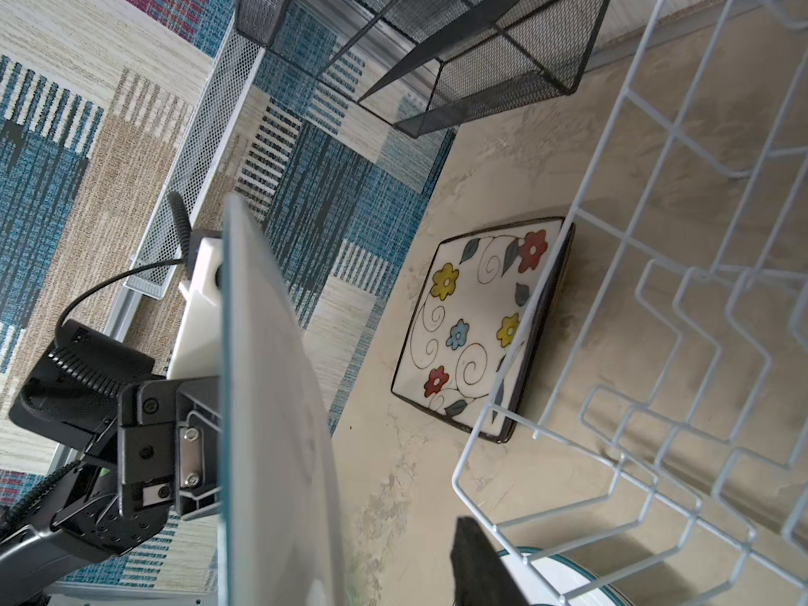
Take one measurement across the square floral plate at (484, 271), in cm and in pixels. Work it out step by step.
Actual size ~ 21.3 cm
Edge pixels: (446, 421), (507, 225)
Size in pixels = sqrt((507 - 446)**2 + (421 - 225)**2) = 205 px
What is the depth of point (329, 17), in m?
0.651
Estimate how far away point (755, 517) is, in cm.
23.2
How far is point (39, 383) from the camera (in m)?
0.238
